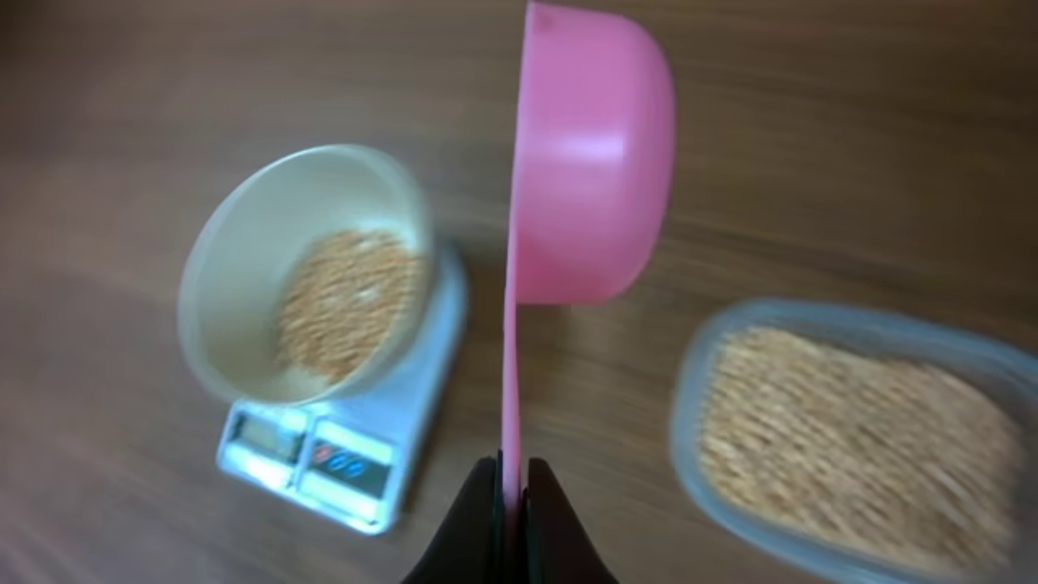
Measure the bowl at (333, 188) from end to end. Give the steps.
Real size ≈ 16.3 cm
Edges: (305, 151), (305, 401)
Size in the image = 401 - 151 = 250 px
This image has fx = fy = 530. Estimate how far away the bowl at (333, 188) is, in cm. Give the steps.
Distance from the camera = focal length · real size / size in the image = 530 · 16.3 / 250 = 34.6 cm
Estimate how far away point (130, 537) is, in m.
0.411
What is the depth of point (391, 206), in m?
0.357
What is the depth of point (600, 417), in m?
0.340
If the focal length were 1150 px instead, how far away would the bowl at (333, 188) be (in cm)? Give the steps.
Distance from the camera = focal length · real size / size in the image = 1150 · 16.3 / 250 = 75.0 cm
